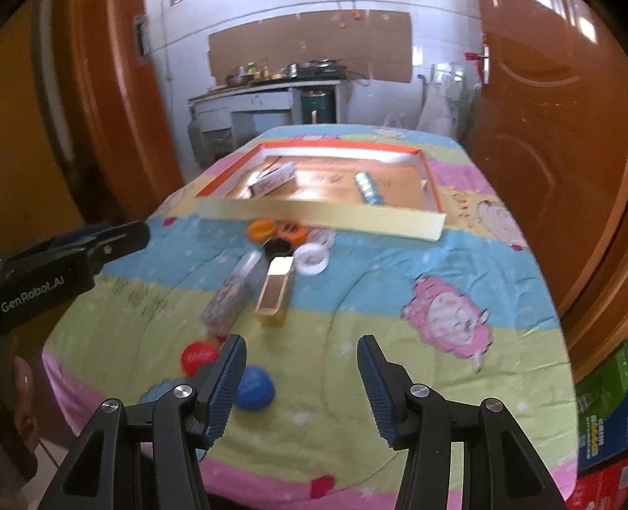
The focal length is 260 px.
Looking at this photo, is the spot at pixel (x=175, y=346) farther from the camera than the spot at pixel (x=314, y=54)?
no
Find the depth of the spot at pixel (x=148, y=159). Roughly is fine.
0.33 meters
Figure out whether the spot at pixel (x=349, y=482) or the spot at pixel (x=493, y=236) is nearer the camera.
the spot at pixel (x=349, y=482)
Find the distance between the spot at pixel (x=386, y=205) and the camera. Roughly is fine.
0.31 meters
Estimate depth: the spot at pixel (x=428, y=228). Roughly is fine.
0.25 meters
